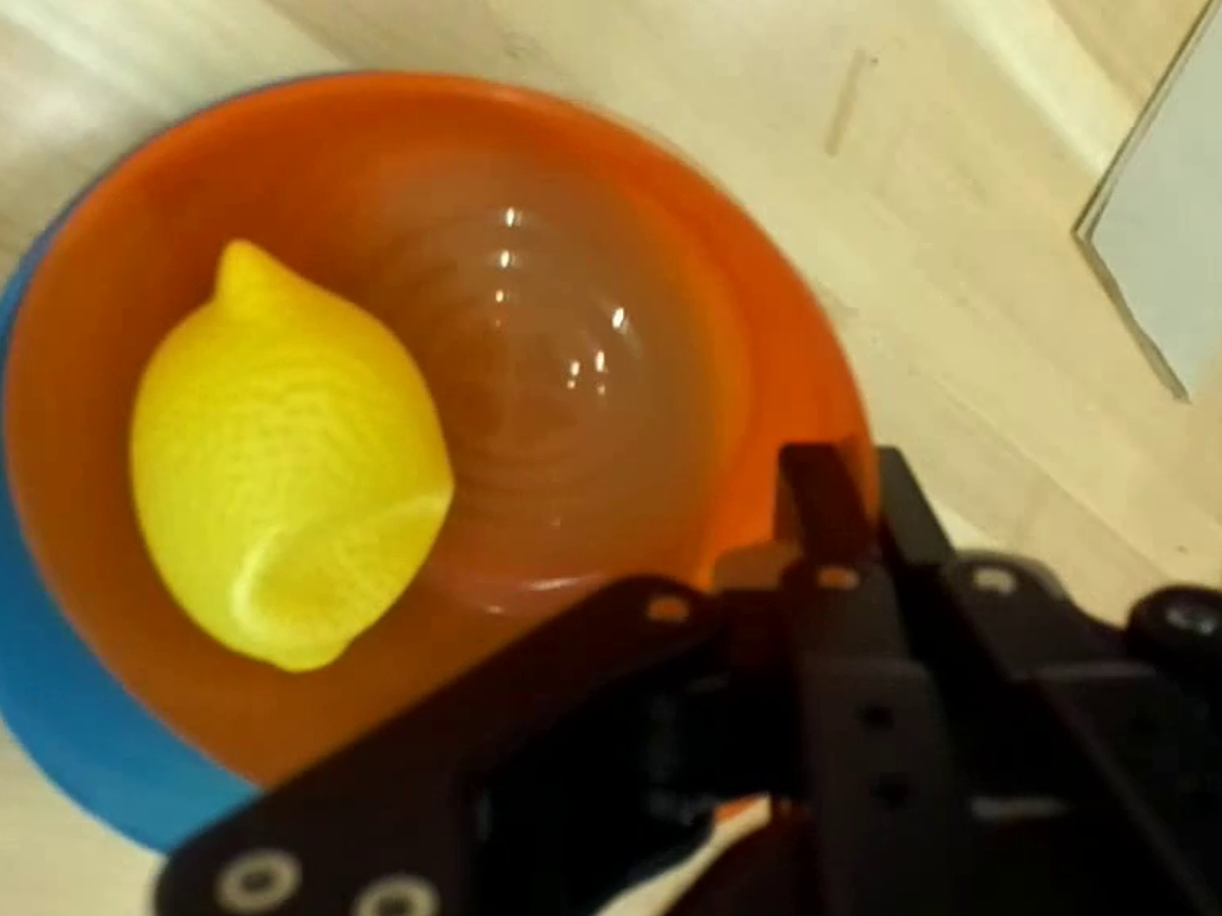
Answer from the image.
If I drew a straight line from the yellow lemon located at (292, 462) to the orange bowl located at (525, 166), how long would it be? Report lengths in centimetres. Leave out the unit. 5.3
How far into the scene is the yellow lemon, counting from the camera? Report lengths in centimetres. Leave out the unit. 15.8
How far from the camera would you say the orange bowl located at (525, 166) is? Report lengths in centimetres. Leave out the unit. 17.1
Width across the yellow lemon, please. Report lengths in centimetres. Leave out the unit. 4.7
what depth is the blue bowl located at (34, 656) at
Report lengths in centimetres. Leave out the unit. 16.4
